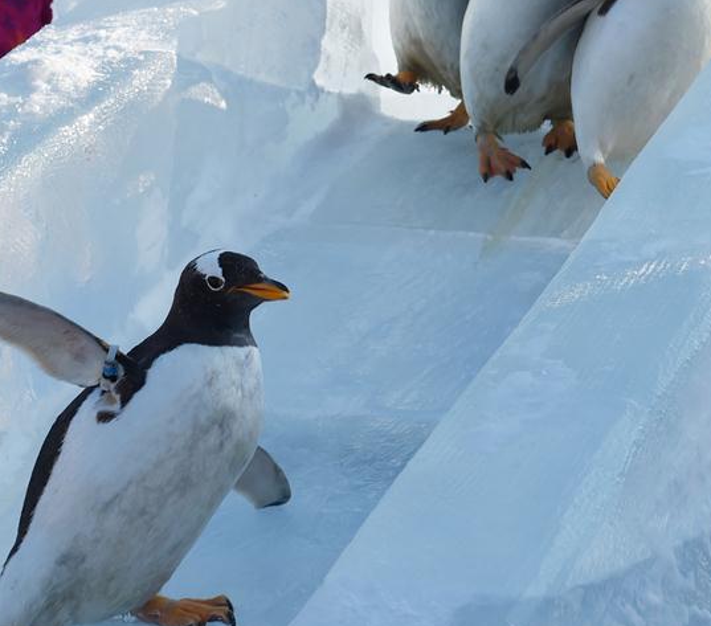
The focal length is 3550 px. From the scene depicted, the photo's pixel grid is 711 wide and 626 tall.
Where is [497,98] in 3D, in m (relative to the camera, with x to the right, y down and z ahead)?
(0.28, -0.43, 7.04)

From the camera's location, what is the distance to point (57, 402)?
628cm

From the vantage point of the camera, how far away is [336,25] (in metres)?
8.11

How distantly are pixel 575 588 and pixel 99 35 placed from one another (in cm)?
330

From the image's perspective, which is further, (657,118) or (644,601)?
(657,118)

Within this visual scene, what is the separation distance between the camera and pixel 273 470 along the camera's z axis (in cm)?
546

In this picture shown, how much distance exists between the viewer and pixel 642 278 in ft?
15.7

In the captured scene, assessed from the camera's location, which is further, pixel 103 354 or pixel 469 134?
pixel 469 134

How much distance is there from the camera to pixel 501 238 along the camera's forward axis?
6875 millimetres

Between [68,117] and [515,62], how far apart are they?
33.8 inches

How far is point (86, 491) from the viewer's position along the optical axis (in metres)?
4.67

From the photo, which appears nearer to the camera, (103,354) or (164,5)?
(103,354)

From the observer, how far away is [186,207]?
7.01 meters

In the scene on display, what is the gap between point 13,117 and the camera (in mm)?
6569

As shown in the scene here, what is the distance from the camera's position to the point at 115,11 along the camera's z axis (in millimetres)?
7321

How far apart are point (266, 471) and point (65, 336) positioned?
756mm

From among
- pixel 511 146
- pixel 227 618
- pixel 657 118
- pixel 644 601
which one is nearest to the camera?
pixel 644 601

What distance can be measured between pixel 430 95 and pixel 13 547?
458 centimetres

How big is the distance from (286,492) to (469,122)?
2.57 m

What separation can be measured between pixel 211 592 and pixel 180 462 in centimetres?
61

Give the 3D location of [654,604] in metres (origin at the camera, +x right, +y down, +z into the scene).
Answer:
(0.36, 0.35, 4.23)

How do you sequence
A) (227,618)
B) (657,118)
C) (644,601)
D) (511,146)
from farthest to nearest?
(511,146) > (657,118) > (227,618) > (644,601)

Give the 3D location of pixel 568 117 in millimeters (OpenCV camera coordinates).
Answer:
(445, -409, 7392)
